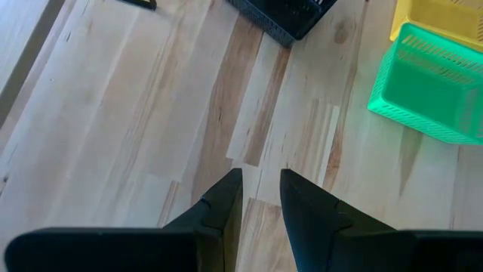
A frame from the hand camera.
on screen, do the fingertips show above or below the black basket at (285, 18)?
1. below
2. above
1. below

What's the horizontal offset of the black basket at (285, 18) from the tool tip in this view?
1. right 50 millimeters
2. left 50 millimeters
1. right 50 millimeters

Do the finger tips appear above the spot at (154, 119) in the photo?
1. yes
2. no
2. no

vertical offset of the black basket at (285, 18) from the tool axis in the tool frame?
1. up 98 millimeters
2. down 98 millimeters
1. up 98 millimeters

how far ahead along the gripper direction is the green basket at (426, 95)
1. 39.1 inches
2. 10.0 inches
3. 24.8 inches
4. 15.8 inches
2. 10.0 inches

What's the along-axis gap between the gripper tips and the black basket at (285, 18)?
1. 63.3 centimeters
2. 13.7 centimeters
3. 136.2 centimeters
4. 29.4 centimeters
4. 29.4 centimeters

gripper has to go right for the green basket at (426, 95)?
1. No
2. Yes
2. Yes

